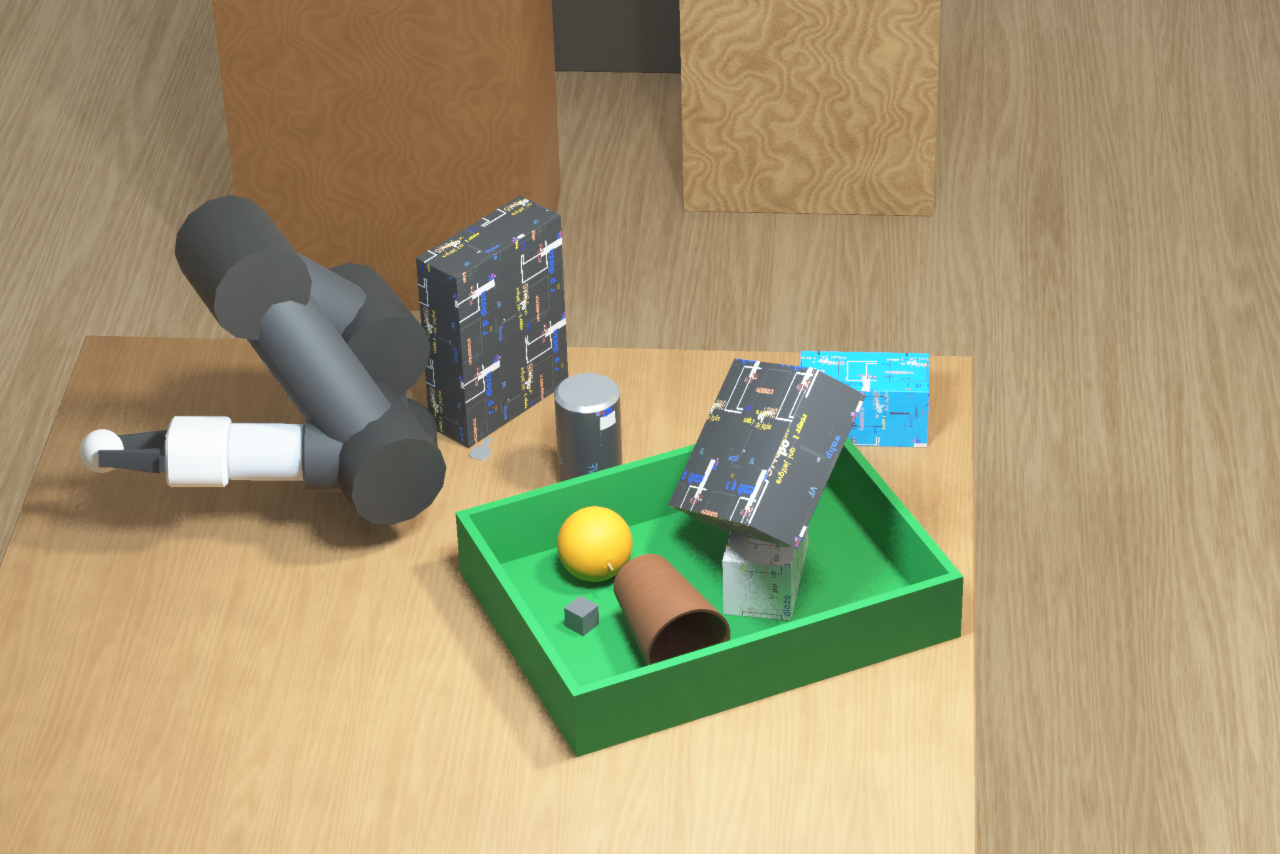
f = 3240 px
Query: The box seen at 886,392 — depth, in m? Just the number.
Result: 3.31
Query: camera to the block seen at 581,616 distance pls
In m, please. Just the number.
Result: 3.11
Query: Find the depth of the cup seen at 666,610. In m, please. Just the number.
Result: 3.02
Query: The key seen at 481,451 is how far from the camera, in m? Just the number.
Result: 3.36
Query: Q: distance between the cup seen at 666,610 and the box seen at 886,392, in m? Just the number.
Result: 0.42
